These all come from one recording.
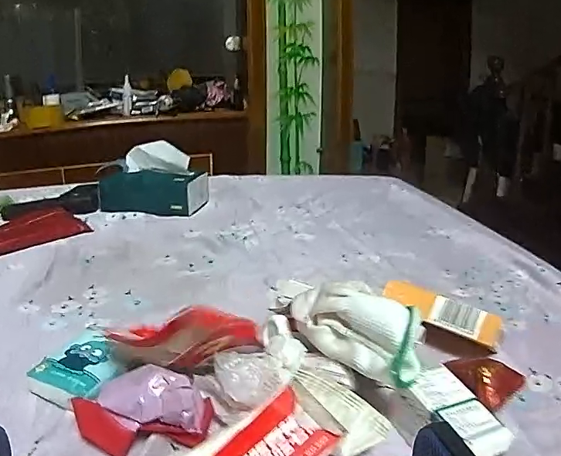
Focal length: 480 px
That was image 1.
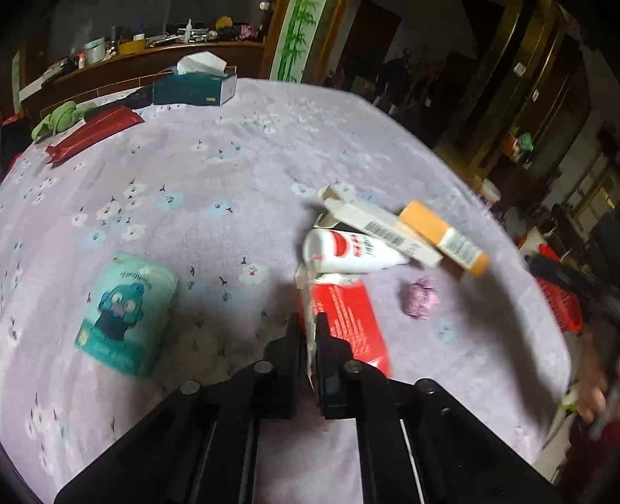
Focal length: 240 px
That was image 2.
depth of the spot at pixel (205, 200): 191 mm.
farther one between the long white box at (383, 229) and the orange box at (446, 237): The orange box.
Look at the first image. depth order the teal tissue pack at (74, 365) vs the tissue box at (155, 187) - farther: The tissue box.
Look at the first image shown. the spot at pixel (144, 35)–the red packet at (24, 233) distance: 880 mm.
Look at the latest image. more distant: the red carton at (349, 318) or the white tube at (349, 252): The white tube.
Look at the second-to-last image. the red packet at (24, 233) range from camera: 526 mm.
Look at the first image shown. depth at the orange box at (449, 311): 340 mm.
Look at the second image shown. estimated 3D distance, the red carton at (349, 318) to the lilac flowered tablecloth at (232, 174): 178 mm.
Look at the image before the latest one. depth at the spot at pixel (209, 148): 1227 mm.
